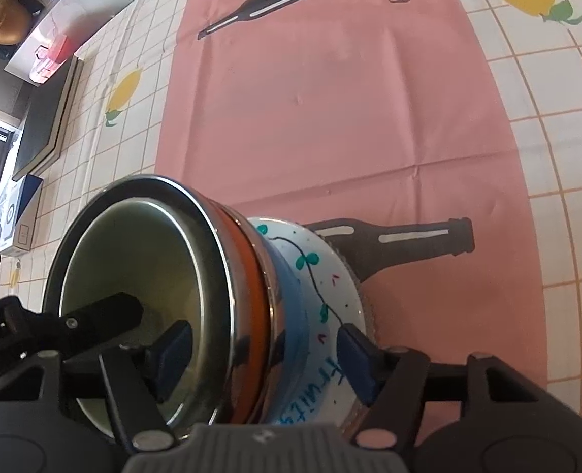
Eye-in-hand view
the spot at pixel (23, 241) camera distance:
17.9 inches
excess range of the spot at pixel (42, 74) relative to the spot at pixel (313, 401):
57.8 inches
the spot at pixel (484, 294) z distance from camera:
7.1 inches
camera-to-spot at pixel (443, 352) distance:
7.2 inches
